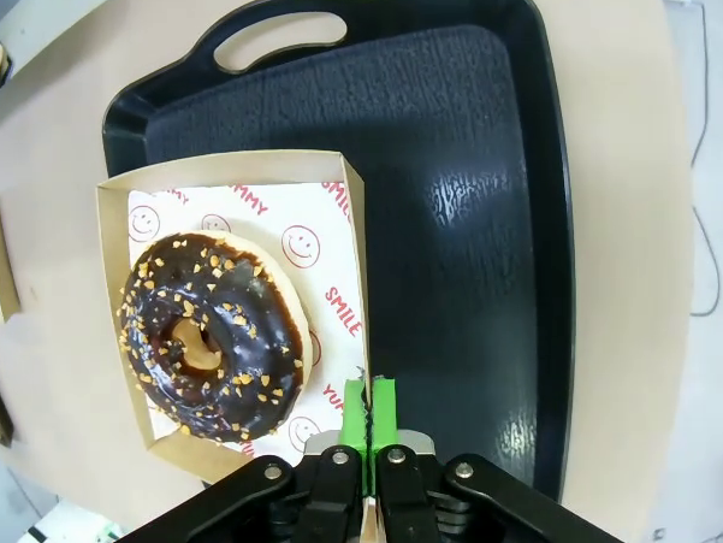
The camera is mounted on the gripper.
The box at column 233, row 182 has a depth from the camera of 15.9 cm.
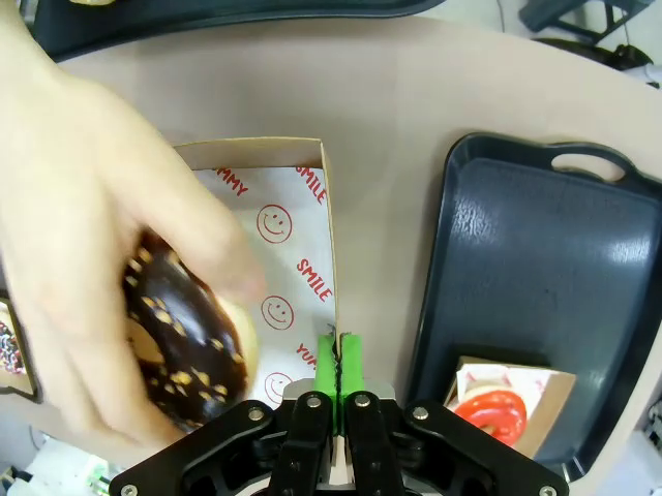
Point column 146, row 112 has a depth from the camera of 30.6 cm.
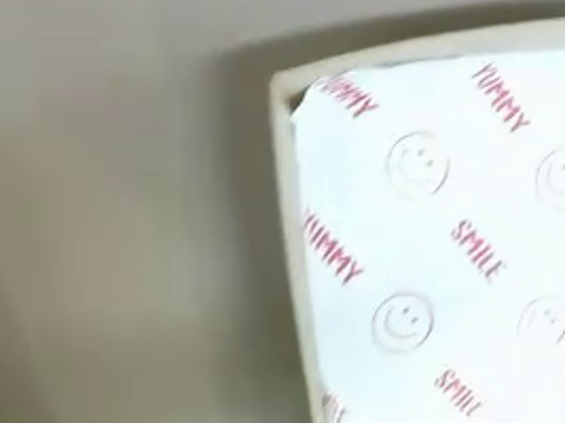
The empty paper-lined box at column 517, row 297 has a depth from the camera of 21.8 cm.
